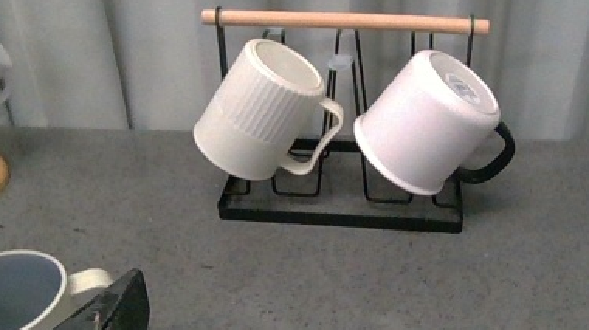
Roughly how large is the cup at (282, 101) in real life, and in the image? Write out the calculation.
Real size: about 11.5 cm
Edges: (234, 174), (309, 62)
Apparent size = sqrt((309 - 234)^2 + (174 - 62)^2) = 135 px
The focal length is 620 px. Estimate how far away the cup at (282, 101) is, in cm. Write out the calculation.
Distance = focal length * real size / apparent size = 620 * 11.5 / 135 = 52.8 cm
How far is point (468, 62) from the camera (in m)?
0.547
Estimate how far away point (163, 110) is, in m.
0.726
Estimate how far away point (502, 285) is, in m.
0.499
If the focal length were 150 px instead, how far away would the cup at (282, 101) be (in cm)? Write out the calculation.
Distance = focal length * real size / apparent size = 150 * 11.5 / 135 = 12.8 cm
